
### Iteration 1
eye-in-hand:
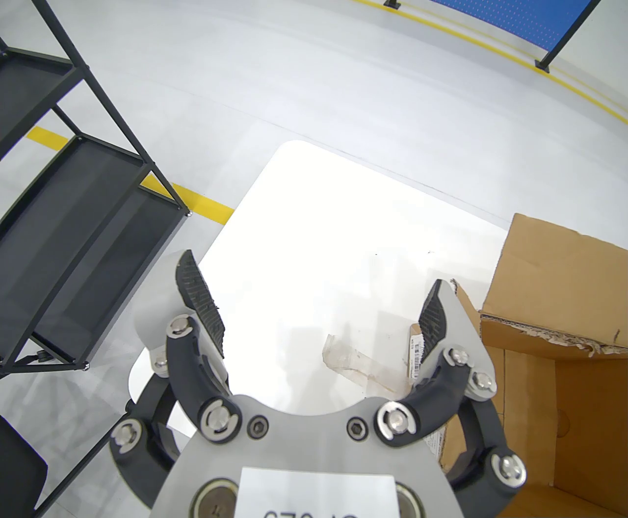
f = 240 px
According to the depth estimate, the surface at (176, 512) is 4.6 centimeters from the camera.

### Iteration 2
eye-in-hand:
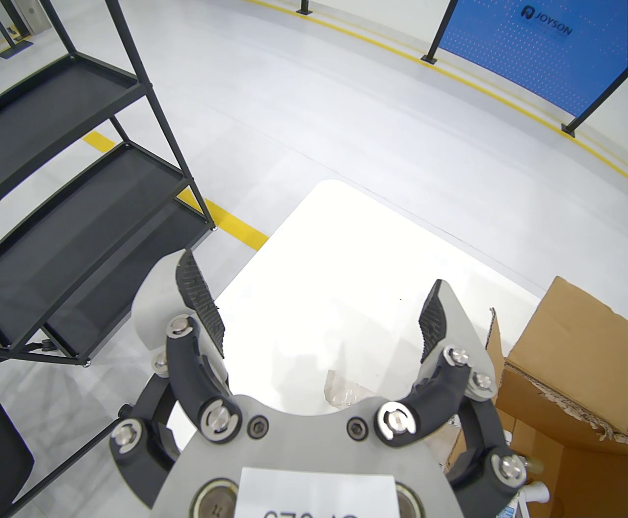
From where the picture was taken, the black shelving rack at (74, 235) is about 75.0 centimeters away.
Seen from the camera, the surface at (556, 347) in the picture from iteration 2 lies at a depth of 26.0 centimeters.
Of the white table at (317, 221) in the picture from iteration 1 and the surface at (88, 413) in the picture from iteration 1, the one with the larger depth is the surface at (88, 413) in the picture from iteration 1.
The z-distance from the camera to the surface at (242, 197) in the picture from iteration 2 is 125.1 centimeters.
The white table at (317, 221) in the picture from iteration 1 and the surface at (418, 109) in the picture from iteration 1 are 150.4 centimeters apart.
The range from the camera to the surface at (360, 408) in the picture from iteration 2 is 6.1 centimeters.
